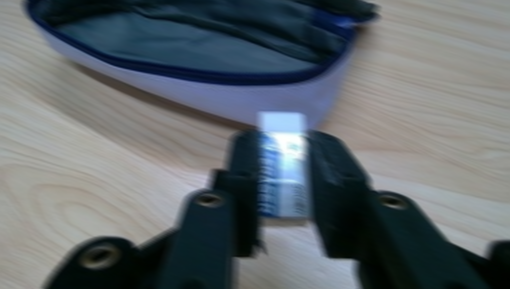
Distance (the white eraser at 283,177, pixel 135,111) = 145 mm
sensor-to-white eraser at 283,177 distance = 100 mm
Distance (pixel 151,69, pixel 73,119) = 84 mm
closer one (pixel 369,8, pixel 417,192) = pixel 417,192
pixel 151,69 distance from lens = 159 mm
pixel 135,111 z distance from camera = 205 mm
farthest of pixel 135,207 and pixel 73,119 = pixel 73,119
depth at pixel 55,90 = 219 mm
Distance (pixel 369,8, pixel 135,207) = 212 mm
